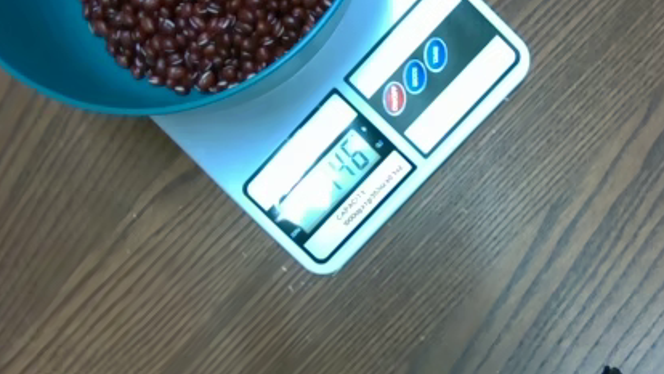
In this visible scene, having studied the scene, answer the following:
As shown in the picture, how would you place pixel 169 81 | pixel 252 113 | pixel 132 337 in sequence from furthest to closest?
pixel 132 337, pixel 252 113, pixel 169 81

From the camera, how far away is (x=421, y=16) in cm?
25.4

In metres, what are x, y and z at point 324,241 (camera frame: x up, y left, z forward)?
(-0.027, 0.003, 0.256)

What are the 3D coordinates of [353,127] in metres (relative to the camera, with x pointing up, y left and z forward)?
(0.028, -0.011, 0.255)

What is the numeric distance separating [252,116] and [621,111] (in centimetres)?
18.3

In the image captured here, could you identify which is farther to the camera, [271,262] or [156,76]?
[271,262]

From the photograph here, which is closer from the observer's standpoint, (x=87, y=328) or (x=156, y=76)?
(x=156, y=76)

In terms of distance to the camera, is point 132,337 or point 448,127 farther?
point 132,337

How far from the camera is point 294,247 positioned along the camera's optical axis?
257 mm

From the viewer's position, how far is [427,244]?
0.265 m

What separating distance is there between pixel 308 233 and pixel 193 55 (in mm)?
97

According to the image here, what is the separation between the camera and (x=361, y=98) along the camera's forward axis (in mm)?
255

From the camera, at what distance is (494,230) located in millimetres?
261

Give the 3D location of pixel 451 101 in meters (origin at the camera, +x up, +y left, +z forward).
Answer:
(0.041, -0.058, 0.253)

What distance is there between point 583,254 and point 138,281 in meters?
0.233

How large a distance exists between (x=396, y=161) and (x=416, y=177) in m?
0.012

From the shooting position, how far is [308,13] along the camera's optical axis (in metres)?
0.233

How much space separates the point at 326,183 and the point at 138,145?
11.0 centimetres

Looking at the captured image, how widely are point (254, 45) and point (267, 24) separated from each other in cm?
1.0

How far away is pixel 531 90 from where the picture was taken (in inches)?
10.41

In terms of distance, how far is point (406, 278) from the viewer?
0.868ft

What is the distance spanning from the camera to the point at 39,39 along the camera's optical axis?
8.64 inches

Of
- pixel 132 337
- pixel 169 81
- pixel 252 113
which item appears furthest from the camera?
pixel 132 337
